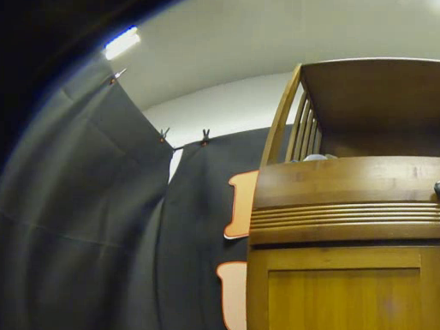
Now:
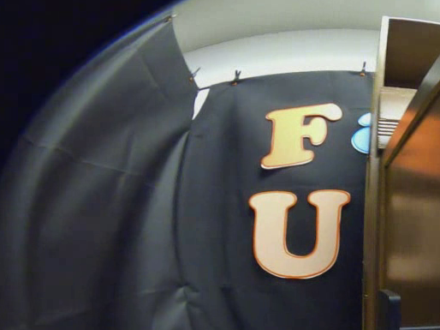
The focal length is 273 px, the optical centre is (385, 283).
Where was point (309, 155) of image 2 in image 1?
hidden
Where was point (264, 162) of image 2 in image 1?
[227, 232]
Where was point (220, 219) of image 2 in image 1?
[196, 284]
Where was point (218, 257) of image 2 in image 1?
[196, 320]
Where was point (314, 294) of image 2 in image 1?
out of view
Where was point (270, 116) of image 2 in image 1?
[232, 181]
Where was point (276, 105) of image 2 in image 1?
[238, 167]
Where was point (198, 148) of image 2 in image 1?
[172, 215]
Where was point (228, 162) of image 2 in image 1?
[200, 229]
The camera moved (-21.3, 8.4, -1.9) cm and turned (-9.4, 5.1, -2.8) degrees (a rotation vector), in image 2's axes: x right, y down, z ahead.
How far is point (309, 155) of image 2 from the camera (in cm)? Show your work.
Match in image 1: hidden, so can't triangulate
Depth ≈ 78.3 cm
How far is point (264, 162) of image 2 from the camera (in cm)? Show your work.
Match in image 1: (227, 232)
Lens distortion: too large to triangulate
Depth ≈ 77.0 cm
